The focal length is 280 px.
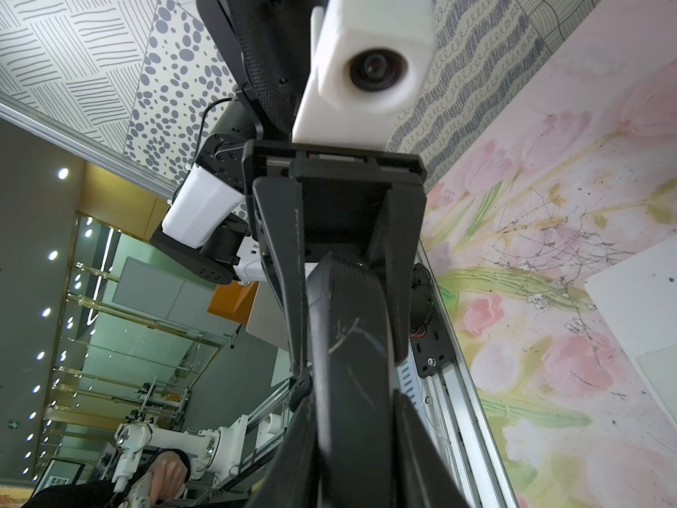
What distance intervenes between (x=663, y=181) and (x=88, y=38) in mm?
857

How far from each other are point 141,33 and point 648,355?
31.69 inches

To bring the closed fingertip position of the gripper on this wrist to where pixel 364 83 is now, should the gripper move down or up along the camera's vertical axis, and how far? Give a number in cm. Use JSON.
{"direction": "up", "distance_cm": 11.0}

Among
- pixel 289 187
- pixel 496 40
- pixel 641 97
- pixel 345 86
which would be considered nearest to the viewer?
pixel 345 86

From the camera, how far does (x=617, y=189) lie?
0.319 m

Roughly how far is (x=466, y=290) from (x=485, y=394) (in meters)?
0.146

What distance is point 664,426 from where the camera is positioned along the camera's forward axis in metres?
0.226

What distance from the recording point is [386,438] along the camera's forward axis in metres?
0.073

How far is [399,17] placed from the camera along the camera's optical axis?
0.284ft

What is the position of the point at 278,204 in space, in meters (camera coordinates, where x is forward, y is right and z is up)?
(0.133, -0.028, 0.022)

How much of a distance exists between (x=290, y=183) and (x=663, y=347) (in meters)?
0.343

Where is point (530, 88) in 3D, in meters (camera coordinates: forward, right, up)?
(0.498, 0.354, 0.284)

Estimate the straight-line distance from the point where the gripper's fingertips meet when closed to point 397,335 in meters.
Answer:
0.038

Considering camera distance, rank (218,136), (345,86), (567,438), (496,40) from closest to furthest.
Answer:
(345,86) → (218,136) → (567,438) → (496,40)

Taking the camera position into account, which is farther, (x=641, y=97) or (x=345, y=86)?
(x=641, y=97)

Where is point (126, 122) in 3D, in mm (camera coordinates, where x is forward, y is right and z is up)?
(599, -433, 251)

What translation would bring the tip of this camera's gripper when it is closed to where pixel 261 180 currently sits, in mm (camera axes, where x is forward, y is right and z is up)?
(40, -42, 82)

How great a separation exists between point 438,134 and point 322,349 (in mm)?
642

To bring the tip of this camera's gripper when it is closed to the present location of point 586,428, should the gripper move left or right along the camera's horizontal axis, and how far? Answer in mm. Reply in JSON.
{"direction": "right", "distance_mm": 236}

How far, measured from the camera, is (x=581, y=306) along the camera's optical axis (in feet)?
1.009

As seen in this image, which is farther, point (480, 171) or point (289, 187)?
point (480, 171)

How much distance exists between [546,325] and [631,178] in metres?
0.186

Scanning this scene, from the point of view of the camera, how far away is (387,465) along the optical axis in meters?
0.072

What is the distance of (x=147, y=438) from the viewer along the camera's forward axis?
76.3cm

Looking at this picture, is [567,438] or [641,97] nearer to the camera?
[567,438]

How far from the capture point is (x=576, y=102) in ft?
1.335

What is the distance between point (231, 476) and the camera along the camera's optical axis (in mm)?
847
